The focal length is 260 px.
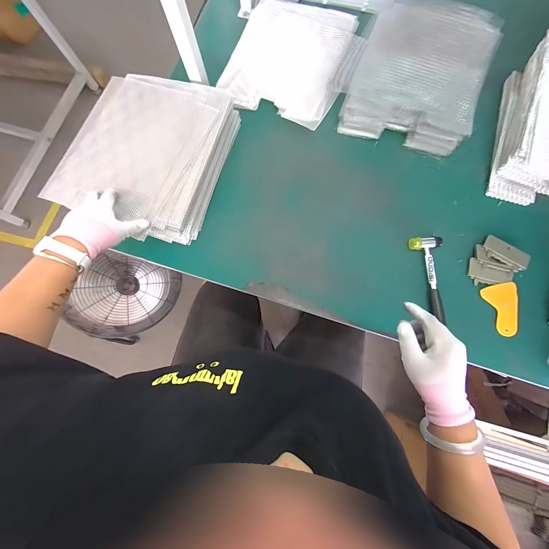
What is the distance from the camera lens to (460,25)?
574 millimetres

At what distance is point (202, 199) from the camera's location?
565 millimetres

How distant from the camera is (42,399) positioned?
0.235m

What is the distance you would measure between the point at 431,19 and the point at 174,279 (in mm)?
1149

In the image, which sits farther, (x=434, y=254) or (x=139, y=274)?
(x=139, y=274)

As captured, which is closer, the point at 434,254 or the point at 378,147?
the point at 434,254

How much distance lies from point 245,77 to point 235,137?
6.45 inches

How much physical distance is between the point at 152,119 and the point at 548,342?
3.050 ft

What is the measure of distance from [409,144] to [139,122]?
0.609 metres

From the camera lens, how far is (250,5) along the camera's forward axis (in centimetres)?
69.9

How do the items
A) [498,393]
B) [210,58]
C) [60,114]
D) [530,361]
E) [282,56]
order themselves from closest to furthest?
[530,361], [282,56], [210,58], [498,393], [60,114]

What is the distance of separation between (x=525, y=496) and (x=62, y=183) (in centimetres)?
146.8

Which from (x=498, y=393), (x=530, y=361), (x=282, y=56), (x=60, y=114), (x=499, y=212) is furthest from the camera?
(x=60, y=114)

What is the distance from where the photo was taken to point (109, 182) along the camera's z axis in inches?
20.63

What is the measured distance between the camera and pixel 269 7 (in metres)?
0.671

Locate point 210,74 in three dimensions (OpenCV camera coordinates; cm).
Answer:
(-17.5, -54.8, 70.0)

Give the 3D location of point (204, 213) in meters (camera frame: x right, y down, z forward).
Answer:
(-0.157, -0.138, 0.578)

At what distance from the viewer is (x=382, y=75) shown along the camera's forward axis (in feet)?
1.926

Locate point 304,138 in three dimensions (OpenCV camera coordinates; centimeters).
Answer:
(7.5, -33.7, 62.9)

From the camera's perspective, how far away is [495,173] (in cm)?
54.7

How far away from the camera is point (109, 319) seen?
999 mm

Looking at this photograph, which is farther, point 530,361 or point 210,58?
point 210,58

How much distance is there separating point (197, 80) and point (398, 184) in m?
0.515
